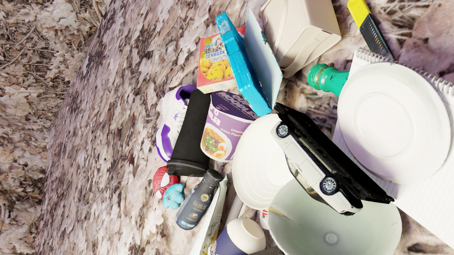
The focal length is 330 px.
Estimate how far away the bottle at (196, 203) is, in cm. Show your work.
Edge pixels: (218, 172), (180, 227)
Physical size across the view: about 15.8 cm
Apparent size = sqrt((218 - 180)^2 + (227 - 172)^2) = 67 px
Distance = focal length * physical size / apparent size = 330 * 15.8 / 67 = 77.8 cm
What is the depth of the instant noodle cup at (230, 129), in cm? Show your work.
Edge pixels: (237, 94), (222, 162)
Physical size across the view: about 15.0 cm
Apparent size = sqrt((237 - 222)^2 + (162 - 94)^2) = 70 px
Distance = focal length * physical size / apparent size = 330 * 15.0 / 70 = 70.7 cm
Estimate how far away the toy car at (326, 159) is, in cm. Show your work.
Edge pixels: (276, 102), (381, 203)
Physical size across the view: about 20.6 cm
Apparent size = sqrt((381 - 276)^2 + (203 - 102)^2) = 146 px
Distance = focal length * physical size / apparent size = 330 * 20.6 / 146 = 46.6 cm
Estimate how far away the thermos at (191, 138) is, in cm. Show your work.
Edge pixels: (194, 89), (188, 176)
Physical size across the view: about 21.8 cm
Apparent size = sqrt((194 - 188)^2 + (176 - 89)^2) = 87 px
Distance = focal length * physical size / apparent size = 330 * 21.8 / 87 = 82.7 cm
